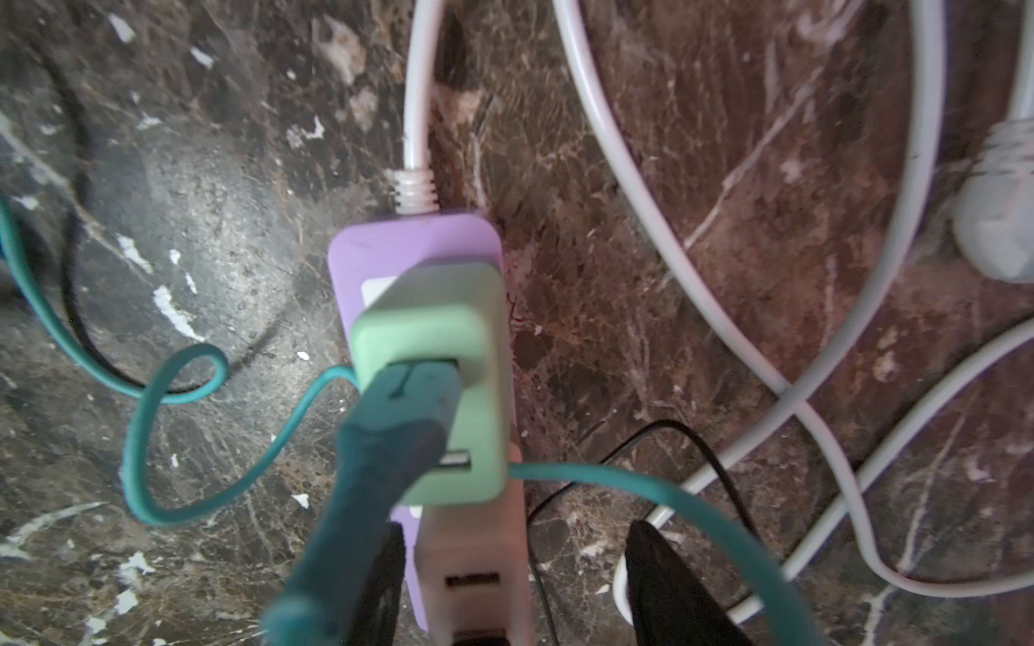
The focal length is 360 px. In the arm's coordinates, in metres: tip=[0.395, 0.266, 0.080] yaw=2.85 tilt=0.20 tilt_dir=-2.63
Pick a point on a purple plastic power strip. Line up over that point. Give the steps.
Purple plastic power strip: pixel (375, 250)
Going straight down, the gripper lands at: (514, 538)
Error right in the image ≈ -0.035 m
Error up in the image ≈ 0.066 m
Image right, in the arm's axes = (cos(yaw), sin(yaw)) = (cos(2.85), sin(2.85)) = (-0.958, 0.287)
Image up, in the arm's axes = (-sin(yaw), cos(yaw)) = (-0.287, -0.958)
Move = error right · image right + error up · image up = -0.035 · (-0.958, 0.287) + 0.066 · (-0.287, -0.958) = (0.015, -0.073) m
Target = tip + move = (0.395, 0.266) + (0.015, -0.073) = (0.410, 0.193) m
Distance to move = √(0.015² + (-0.073)²) = 0.075 m
Lined up before moving (within 0.02 m)? 0.075 ≥ 0.02, so no
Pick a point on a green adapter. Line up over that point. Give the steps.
Green adapter: pixel (436, 317)
Going straight down, the gripper lands at: (514, 538)
Error right in the image ≈ -0.016 m
Error up in the image ≈ 0.061 m
Image right, in the arm's axes = (cos(yaw), sin(yaw)) = (cos(2.85), sin(2.85)) = (-0.958, 0.287)
Image up, in the arm's axes = (-sin(yaw), cos(yaw)) = (-0.287, -0.958)
Move = error right · image right + error up · image up = -0.016 · (-0.958, 0.287) + 0.061 · (-0.287, -0.958) = (-0.002, -0.063) m
Target = tip + move = (0.395, 0.266) + (-0.002, -0.063) = (0.393, 0.203) m
Distance to move = √((-0.002)² + (-0.063)²) = 0.063 m
Lined up before moving (within 0.02 m)? 0.063 ≥ 0.02, so no
